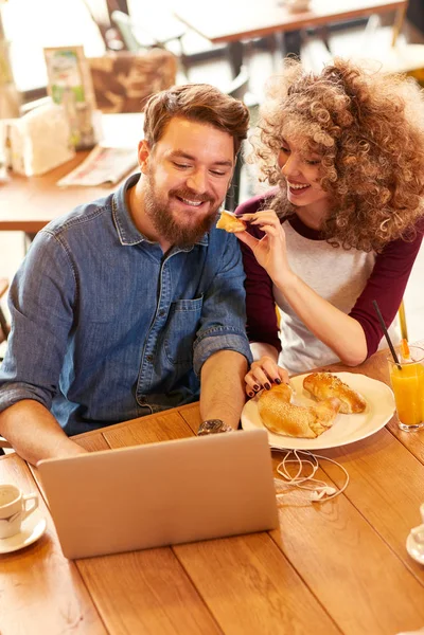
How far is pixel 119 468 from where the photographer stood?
1368 mm

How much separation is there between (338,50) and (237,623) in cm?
571

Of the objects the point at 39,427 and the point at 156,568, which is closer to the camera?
the point at 156,568

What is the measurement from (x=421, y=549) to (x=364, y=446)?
309mm

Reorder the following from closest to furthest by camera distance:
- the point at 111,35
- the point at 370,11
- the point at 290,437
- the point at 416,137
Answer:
1. the point at 290,437
2. the point at 416,137
3. the point at 370,11
4. the point at 111,35

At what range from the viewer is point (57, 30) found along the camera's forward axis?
6176 mm

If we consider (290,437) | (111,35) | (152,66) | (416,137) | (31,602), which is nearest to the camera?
(31,602)

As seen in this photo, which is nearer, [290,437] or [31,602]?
[31,602]

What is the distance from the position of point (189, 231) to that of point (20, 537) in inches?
29.2

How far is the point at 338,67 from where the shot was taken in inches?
80.4

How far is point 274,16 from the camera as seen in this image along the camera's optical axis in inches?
194

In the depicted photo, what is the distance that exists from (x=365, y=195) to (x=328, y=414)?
1.94ft

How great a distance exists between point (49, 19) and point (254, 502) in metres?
5.42

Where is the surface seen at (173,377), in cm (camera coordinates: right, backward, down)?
(-9, -208, 14)

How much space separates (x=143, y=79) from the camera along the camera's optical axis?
141 inches

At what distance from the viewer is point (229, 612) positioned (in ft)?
4.42

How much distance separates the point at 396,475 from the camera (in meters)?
1.59

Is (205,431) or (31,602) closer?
(31,602)

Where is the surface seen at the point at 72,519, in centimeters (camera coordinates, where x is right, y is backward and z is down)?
(-22, -143, 32)

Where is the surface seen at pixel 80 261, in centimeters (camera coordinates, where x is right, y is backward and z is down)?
(-27, -190, -12)

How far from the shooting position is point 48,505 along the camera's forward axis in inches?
59.2

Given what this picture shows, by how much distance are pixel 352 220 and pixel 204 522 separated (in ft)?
2.95

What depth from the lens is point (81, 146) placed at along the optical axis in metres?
3.32
